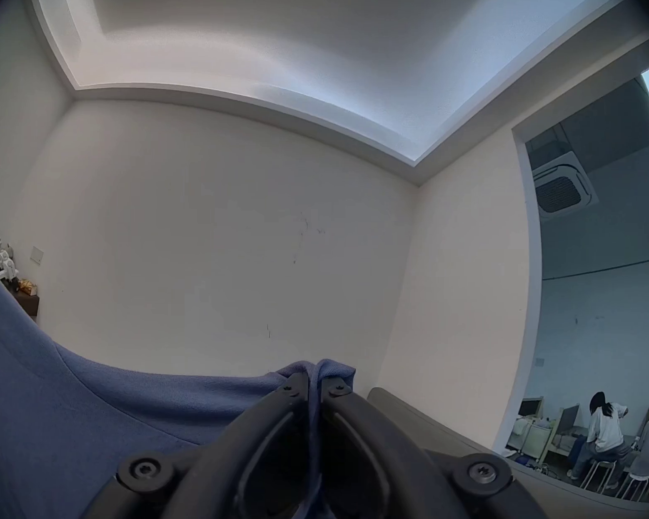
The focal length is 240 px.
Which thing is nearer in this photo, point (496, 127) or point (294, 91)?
point (496, 127)

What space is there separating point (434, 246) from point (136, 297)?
165.4cm

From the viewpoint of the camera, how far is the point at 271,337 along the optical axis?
1.155m

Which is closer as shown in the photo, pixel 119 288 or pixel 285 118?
pixel 119 288

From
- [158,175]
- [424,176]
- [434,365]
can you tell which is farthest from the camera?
[424,176]

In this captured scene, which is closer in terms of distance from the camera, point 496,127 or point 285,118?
point 496,127

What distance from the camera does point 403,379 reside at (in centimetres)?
103.2

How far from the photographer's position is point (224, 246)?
1180 millimetres

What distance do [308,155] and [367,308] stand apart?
1.012 metres

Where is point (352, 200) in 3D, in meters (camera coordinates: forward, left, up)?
(1.428, -0.174, 0.362)

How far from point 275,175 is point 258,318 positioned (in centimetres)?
82.8

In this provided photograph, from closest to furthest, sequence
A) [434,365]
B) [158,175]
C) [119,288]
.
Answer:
[434,365] < [119,288] < [158,175]

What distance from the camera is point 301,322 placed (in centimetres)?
121.0

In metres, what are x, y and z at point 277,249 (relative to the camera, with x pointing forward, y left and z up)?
(1.252, 0.254, 0.056)

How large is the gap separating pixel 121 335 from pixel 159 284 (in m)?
0.382

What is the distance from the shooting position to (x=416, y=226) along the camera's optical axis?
1.473 m

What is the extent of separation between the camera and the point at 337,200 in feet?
4.599

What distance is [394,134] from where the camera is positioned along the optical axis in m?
1.518

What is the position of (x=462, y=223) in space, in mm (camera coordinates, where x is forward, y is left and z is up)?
(1046, -684, 190)

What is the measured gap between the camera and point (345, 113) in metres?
1.452

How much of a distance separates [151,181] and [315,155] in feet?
3.399

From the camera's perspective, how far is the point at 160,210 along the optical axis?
1.117 m

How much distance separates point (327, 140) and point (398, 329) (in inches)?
49.19
